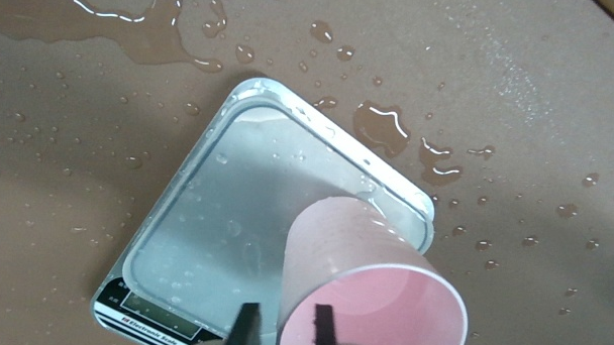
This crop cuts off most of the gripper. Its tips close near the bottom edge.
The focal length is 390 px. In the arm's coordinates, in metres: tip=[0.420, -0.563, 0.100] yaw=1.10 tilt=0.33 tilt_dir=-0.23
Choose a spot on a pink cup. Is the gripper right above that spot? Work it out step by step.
Pink cup: pixel (349, 262)
Where the gripper would land: (286, 341)
Gap right in the image ≈ 0.025 m
Gap up in the image ≈ 0.042 m
Image right, in the arm's axes = (cos(yaw), sin(yaw)) = (cos(1.10), sin(1.10)) = (0.454, 0.891)
Image up, in the arm's axes = (-sin(yaw), cos(yaw)) = (-0.891, 0.454)
Move = gap right × image right + gap up × image up = 0.025 × (0.454, 0.891) + 0.042 × (-0.891, 0.454) = (-0.026, 0.041) m
New position = tip + move = (0.420, -0.563) + (-0.026, 0.041) = (0.394, -0.522) m
Distance to move = √((-0.026)² + 0.041²) = 0.049 m
Lined up (within 0.02 m)? 0.049 ≥ 0.02, so no
